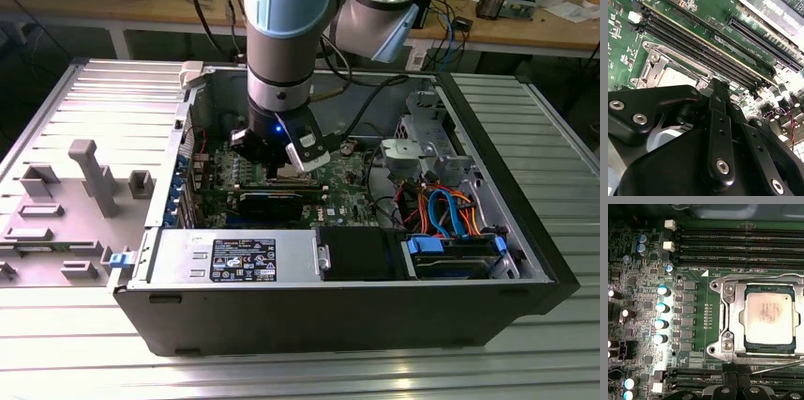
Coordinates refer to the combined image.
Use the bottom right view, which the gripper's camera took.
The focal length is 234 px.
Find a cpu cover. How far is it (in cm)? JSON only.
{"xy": [733, 316], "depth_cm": 19.6}
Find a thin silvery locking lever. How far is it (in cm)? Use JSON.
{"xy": [770, 368], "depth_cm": 19.1}
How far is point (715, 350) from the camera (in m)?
0.195
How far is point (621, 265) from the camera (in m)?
0.213
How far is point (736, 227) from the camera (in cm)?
21.7
